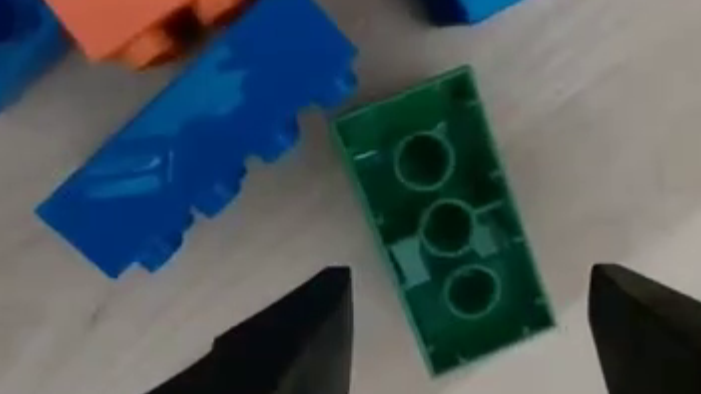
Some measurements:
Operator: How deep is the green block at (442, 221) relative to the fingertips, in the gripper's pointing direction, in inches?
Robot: 1.3 in
